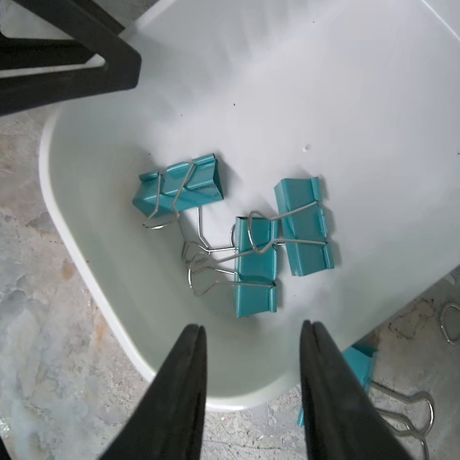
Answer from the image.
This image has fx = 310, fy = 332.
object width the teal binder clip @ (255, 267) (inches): 1
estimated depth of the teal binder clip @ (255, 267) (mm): 184
